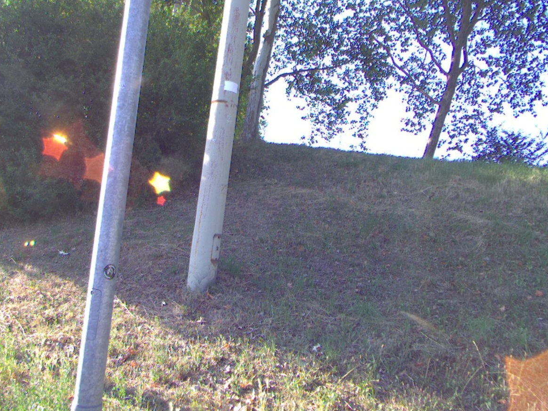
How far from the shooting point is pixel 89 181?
357 inches

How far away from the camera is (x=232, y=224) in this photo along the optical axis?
26.3ft

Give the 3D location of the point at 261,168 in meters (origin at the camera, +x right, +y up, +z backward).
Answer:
(-0.35, 0.91, -12.07)

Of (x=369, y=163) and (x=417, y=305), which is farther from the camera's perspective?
(x=369, y=163)

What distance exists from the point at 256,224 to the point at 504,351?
4.64 meters

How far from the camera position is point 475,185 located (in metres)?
10.2

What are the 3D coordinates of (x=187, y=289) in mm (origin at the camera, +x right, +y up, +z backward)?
(-1063, -992, -5594)

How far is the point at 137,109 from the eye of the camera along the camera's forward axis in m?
2.78

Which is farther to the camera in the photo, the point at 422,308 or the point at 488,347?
the point at 422,308

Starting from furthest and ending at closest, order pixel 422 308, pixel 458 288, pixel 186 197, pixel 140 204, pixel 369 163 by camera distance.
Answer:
pixel 369 163, pixel 186 197, pixel 140 204, pixel 458 288, pixel 422 308

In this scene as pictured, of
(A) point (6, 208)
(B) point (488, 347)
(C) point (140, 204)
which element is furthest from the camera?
(C) point (140, 204)

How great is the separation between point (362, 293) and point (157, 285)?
257 centimetres

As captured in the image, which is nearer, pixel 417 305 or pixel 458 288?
pixel 417 305

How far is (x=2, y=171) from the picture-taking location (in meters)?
8.74

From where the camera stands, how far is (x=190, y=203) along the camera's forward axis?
9.58 metres

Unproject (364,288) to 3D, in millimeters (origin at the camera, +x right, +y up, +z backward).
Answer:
(1125, -1014, -5906)

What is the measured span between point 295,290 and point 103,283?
8.18 feet

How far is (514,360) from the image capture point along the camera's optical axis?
430 cm

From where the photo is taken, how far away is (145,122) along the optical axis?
9720mm

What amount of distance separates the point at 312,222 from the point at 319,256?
1473 millimetres

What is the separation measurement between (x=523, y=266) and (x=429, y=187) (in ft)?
12.1

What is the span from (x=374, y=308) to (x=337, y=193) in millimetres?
5012

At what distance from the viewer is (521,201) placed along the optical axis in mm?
9214
